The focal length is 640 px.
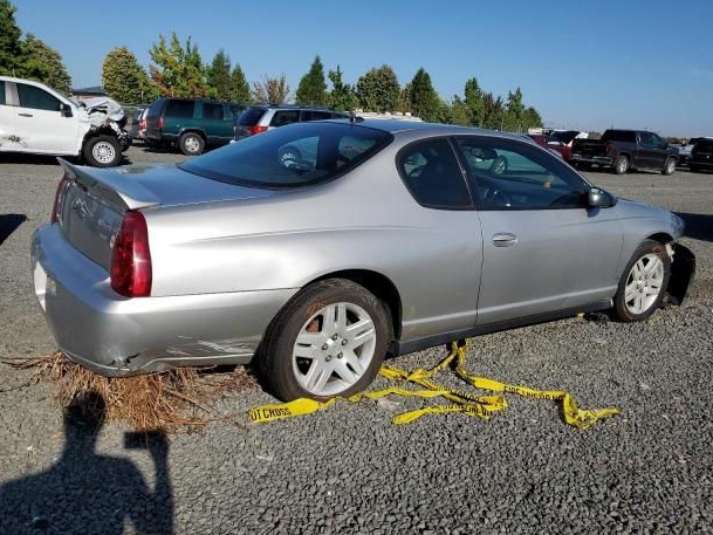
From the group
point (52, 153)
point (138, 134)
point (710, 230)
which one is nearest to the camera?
point (710, 230)

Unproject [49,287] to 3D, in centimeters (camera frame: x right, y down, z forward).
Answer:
(-152, 10, 321)

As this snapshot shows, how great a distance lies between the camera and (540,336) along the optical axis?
4767mm

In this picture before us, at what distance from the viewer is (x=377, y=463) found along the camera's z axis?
9.71 ft

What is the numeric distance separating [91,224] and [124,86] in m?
63.6

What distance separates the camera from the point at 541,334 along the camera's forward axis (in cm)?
482

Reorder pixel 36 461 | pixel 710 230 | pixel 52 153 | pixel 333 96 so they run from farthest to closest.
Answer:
pixel 333 96 → pixel 52 153 → pixel 710 230 → pixel 36 461

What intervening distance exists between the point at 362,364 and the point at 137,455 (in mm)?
1229

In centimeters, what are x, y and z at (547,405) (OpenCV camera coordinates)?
(108, 78, 364)

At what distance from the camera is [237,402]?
345cm

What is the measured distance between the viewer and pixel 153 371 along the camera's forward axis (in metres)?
3.02

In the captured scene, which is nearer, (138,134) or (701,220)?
(701,220)

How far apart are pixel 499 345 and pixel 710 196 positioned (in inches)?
612

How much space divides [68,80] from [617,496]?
76009 mm

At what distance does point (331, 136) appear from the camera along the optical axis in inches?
155

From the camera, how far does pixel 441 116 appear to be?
44951 millimetres

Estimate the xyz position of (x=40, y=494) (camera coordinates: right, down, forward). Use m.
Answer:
(-1.26, 0.90, 2.57)

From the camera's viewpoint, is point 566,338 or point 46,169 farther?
point 46,169

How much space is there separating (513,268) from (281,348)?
5.22ft

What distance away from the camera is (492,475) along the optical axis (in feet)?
9.49

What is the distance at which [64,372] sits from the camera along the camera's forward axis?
11.3ft

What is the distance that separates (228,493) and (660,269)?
4.01m

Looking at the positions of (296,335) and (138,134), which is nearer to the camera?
(296,335)
